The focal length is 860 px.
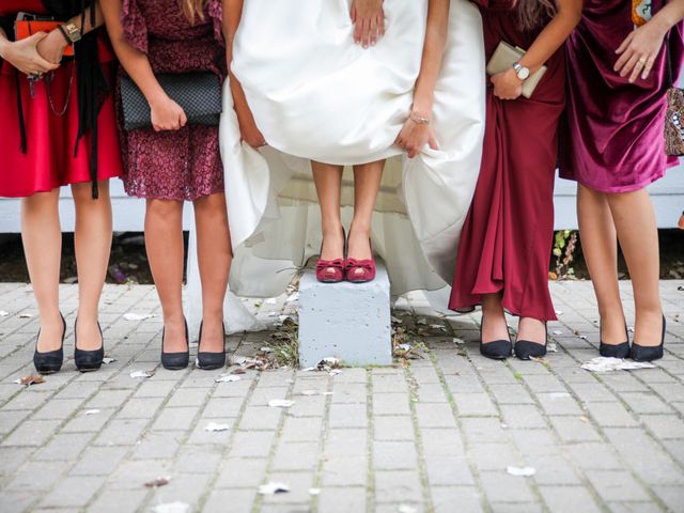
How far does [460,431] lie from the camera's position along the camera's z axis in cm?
257

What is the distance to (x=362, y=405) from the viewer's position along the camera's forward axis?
281cm

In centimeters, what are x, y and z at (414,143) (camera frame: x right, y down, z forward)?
(27, -42, 322)

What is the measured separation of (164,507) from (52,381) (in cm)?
129

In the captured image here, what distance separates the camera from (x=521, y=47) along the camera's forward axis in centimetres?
332

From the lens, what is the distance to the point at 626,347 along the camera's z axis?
11.1 feet

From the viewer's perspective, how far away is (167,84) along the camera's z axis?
3.10m

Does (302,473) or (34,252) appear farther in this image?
(34,252)

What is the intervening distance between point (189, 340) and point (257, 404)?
108cm

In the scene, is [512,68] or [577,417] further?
[512,68]

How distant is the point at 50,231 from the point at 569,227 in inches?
146

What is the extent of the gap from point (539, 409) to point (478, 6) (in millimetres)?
1553

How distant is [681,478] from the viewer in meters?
2.21

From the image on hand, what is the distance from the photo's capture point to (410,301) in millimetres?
4707

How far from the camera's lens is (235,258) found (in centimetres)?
387

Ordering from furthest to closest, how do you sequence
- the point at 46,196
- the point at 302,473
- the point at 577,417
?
the point at 46,196
the point at 577,417
the point at 302,473

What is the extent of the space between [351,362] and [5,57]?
1.65m

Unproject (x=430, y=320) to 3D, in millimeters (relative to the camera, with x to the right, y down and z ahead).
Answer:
(429, 309, 4199)

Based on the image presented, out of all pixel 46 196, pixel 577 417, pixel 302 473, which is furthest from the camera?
pixel 46 196

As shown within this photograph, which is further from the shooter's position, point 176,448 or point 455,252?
point 455,252

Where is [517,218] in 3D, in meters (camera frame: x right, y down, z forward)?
(0.70, -0.15, 3.42)

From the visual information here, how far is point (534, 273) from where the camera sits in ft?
11.2

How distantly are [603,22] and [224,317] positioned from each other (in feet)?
6.59
